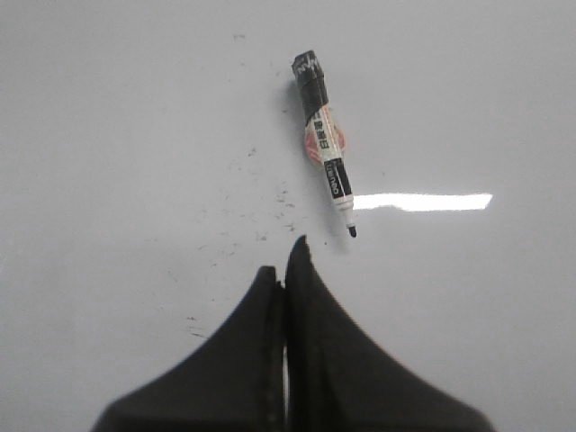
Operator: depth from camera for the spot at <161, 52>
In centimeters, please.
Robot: 34.8
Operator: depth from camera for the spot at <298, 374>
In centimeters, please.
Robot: 8.8
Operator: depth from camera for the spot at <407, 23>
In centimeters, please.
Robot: 33.9
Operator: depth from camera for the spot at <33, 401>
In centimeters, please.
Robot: 33.5
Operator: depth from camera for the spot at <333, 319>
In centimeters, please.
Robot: 8.7
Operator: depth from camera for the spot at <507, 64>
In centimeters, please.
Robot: 33.3
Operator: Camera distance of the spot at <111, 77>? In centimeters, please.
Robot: 34.9
